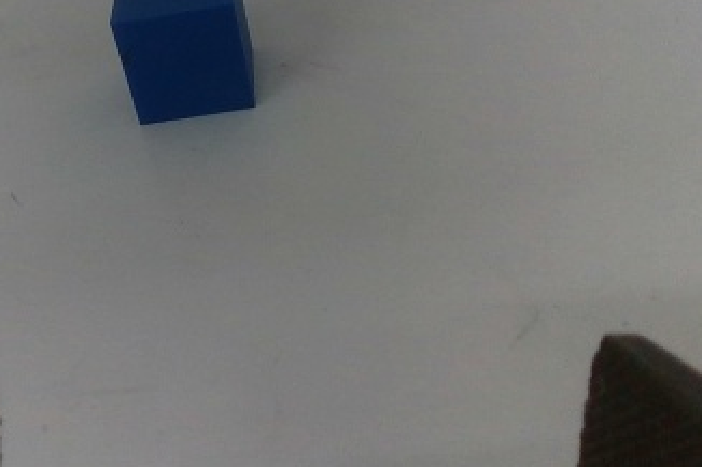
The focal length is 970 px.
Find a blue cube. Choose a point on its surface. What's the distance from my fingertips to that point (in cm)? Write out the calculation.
Where the fingertips would meet: at (295, 397), depth ≈ 11.9 cm
Blue cube: at (181, 33), depth ≈ 39.6 cm
Forward = object depth - fingertip depth = 39.6 - 11.9 = 27.7 cm
Right of the fingertips ≈ -3.1 cm
Down from the fingertips ≈ -7.4 cm
Distance = √(forward² + right² + down²) = √(27.7² + (-3.1)² + (-7.4)²) = 28.8 cm
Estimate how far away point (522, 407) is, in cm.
27.1
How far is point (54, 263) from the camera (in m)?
0.36
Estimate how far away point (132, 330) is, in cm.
32.3
